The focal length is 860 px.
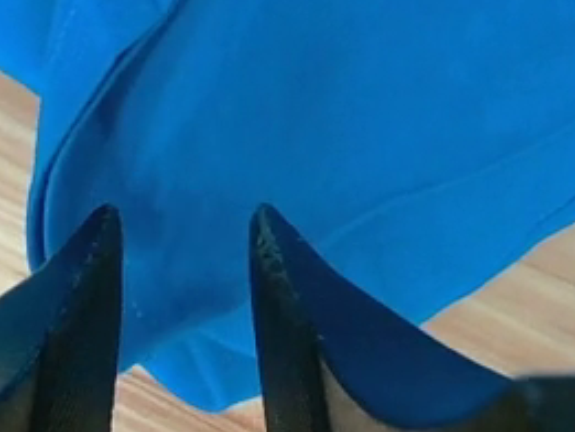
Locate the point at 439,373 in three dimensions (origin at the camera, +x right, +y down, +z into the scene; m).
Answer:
(0.014, 0.014, 0.082)

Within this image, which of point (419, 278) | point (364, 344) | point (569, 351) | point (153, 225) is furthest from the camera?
point (569, 351)

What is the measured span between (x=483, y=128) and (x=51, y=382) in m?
0.117

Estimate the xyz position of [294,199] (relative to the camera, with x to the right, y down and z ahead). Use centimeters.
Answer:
(0.1, -0.4, 17.5)

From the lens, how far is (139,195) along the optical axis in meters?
0.165

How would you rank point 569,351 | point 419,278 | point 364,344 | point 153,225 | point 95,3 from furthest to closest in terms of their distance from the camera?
point 569,351 → point 419,278 → point 153,225 → point 95,3 → point 364,344

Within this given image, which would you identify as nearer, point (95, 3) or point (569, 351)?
point (95, 3)

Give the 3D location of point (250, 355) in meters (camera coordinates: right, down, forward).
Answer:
(-0.009, 0.030, 0.193)

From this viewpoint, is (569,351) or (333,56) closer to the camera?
(333,56)

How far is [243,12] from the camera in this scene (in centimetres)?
15.6

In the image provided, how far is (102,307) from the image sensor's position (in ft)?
0.393

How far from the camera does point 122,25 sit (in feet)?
0.477

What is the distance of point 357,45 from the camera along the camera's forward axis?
16.4cm

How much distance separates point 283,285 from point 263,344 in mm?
28

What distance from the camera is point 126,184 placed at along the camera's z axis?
0.538 ft

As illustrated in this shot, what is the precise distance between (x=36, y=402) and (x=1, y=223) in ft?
0.479

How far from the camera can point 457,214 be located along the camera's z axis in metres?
0.188

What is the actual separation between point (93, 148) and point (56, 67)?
17 mm

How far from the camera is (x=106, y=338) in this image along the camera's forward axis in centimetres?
12.3

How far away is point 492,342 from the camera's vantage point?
0.237 meters
